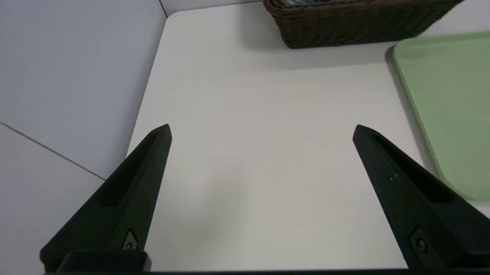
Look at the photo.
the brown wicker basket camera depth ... 38 centimeters
